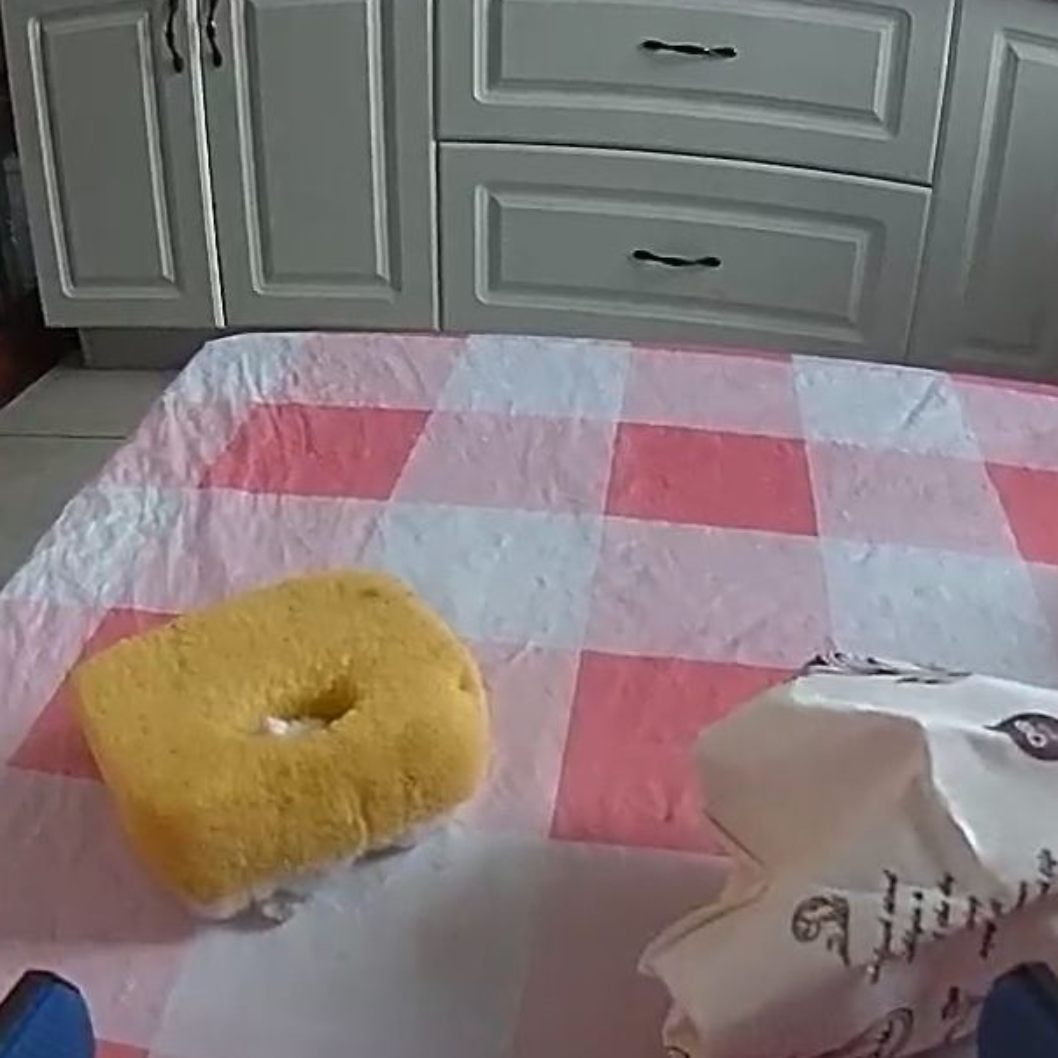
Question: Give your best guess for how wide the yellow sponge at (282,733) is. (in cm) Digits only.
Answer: 6.6

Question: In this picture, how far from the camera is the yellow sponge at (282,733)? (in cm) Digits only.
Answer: 17.4

